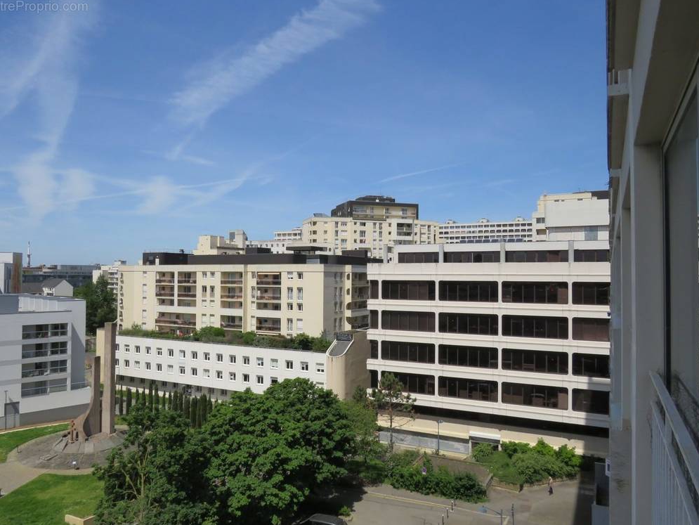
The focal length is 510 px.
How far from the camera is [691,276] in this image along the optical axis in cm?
302

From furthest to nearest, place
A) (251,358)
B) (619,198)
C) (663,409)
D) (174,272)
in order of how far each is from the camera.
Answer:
1. (174,272)
2. (251,358)
3. (619,198)
4. (663,409)

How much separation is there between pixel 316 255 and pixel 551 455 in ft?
94.2

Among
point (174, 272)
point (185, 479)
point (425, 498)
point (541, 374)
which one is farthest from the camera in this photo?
point (174, 272)

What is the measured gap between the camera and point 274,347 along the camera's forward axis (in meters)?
40.0

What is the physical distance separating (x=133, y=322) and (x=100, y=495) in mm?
36727

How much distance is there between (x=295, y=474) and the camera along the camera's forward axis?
783 inches

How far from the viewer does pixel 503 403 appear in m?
30.2

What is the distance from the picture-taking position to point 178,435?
53.5 feet

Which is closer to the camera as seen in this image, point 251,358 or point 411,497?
point 411,497

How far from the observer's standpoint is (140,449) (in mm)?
16076

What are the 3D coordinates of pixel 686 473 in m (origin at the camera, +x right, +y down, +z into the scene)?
(1.35, 0.84, 2.07)

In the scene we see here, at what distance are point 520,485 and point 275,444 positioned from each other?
13.8 m

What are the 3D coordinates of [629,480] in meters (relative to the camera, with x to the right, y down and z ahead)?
(4.32, 3.36, 7.94)

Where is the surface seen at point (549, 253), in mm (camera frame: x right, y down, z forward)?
(11861, -539, 30448)

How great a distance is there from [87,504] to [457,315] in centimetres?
2204

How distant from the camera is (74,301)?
42443 mm

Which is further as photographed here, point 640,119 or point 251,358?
point 251,358

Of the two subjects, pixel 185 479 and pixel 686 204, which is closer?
pixel 686 204

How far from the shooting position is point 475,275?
31.0 meters

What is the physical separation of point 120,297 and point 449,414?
43.7 m

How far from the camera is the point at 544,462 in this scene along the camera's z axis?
88.2ft

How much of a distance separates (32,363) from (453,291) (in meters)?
31.4
